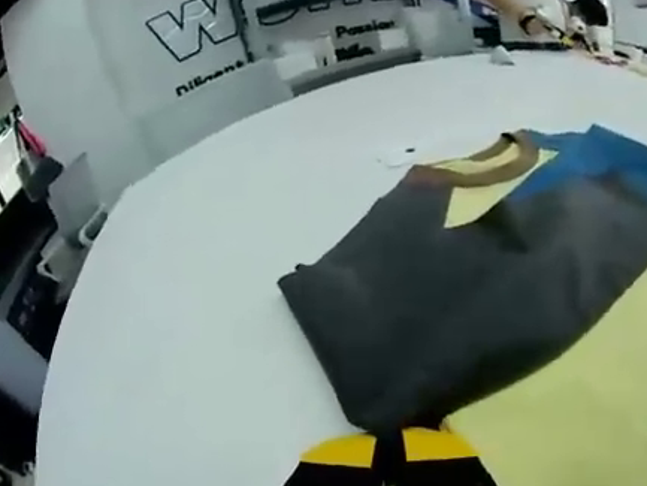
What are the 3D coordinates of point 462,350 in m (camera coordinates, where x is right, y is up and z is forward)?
(0.058, -0.045, 0.118)

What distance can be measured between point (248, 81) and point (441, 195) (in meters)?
0.821

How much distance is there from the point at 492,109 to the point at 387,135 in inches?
6.23

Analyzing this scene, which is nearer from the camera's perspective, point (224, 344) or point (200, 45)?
point (224, 344)

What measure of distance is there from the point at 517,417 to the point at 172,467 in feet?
0.574

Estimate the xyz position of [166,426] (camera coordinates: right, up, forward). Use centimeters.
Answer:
(-10.0, -10.3, 14.9)

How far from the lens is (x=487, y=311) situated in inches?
5.07

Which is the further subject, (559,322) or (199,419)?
(199,419)

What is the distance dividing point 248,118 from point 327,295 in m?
0.706

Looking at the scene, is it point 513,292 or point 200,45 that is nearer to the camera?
point 513,292

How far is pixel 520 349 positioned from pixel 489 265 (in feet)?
0.179

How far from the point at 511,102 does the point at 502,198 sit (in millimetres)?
295

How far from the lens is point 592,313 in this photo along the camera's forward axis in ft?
0.358

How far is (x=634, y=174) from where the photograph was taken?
0.172 meters

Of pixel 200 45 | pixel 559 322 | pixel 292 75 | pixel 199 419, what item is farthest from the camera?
pixel 200 45

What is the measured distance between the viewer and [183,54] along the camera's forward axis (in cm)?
186.2

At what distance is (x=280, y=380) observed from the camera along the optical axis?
0.152 metres

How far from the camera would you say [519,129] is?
297 millimetres

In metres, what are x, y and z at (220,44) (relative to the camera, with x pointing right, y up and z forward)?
(-0.822, 1.488, 1.938)

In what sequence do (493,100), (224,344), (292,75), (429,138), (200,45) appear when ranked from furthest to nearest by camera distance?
1. (200,45)
2. (292,75)
3. (493,100)
4. (429,138)
5. (224,344)

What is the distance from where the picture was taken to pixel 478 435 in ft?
0.304

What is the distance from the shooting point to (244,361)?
6.67 inches

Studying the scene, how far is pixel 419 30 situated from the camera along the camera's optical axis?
1.760m
